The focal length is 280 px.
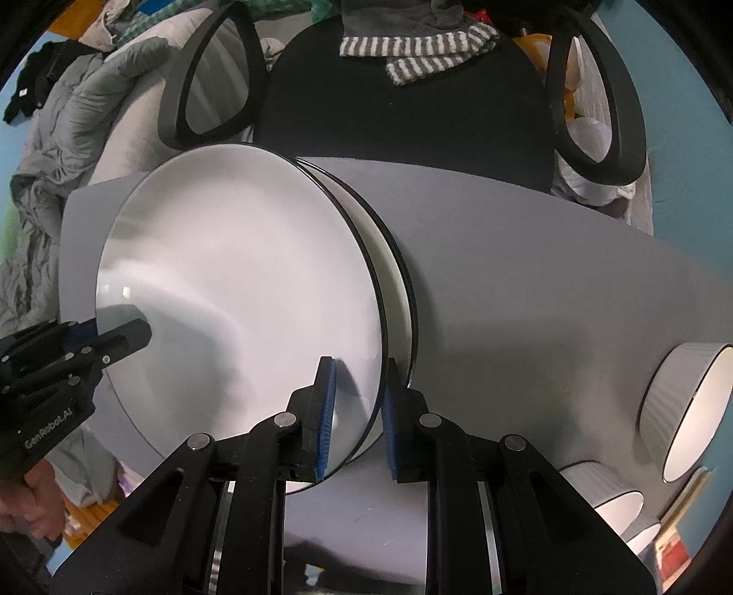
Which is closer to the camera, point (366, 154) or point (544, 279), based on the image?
point (544, 279)

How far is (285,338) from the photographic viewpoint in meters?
0.13

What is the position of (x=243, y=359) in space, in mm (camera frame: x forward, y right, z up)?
(142, -59, -34)

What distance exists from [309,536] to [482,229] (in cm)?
28.8

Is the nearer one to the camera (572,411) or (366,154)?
(572,411)

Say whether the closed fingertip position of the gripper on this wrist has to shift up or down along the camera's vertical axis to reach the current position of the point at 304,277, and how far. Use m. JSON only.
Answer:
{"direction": "up", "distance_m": 0.045}

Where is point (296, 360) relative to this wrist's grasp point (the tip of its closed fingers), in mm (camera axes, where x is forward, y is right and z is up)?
(1, -29, 6)

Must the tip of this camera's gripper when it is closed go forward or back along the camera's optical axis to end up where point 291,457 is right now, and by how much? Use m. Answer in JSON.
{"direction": "back", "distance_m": 0.063}

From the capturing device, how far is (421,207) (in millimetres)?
139

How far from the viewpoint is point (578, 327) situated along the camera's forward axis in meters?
0.13

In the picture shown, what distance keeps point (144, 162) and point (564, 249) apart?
2.706 feet

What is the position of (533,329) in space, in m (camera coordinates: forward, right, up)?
(0.135, 0.100, -0.018)

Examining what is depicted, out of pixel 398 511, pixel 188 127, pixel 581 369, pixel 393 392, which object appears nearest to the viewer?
pixel 393 392

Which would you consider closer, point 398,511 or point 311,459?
point 311,459

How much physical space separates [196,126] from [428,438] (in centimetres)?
43.4

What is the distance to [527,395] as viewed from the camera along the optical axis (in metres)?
0.14

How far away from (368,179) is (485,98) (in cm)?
32.7

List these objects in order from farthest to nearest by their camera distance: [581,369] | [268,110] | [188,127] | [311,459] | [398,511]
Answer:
[268,110]
[188,127]
[398,511]
[581,369]
[311,459]

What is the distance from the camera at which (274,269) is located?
12.8cm

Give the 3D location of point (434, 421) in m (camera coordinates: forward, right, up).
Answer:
(0.073, 0.023, -0.036)

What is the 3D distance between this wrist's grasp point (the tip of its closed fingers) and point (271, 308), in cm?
5.1

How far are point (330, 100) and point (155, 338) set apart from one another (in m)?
0.39

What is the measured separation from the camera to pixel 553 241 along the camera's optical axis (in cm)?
12.6

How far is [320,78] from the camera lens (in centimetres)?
34.3

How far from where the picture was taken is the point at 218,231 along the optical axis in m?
0.13

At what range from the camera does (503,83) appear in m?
0.28

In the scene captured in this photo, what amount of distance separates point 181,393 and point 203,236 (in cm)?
9.7
